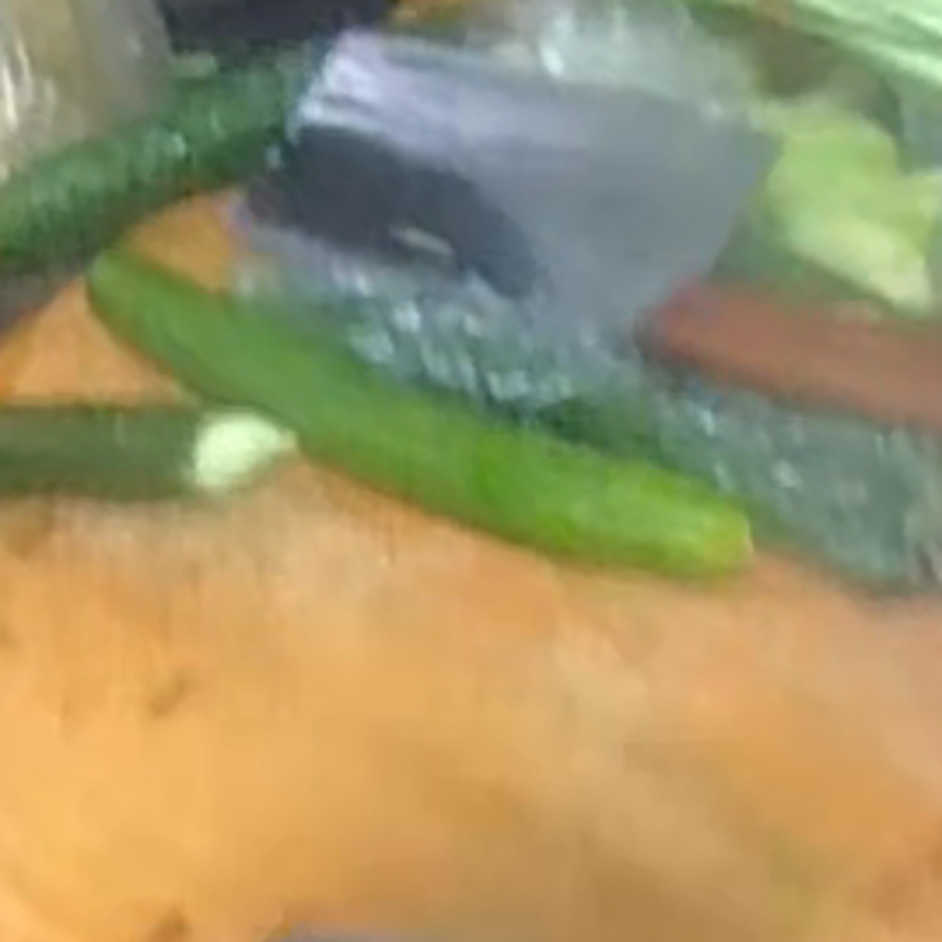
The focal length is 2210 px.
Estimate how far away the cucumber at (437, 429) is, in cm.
75.5
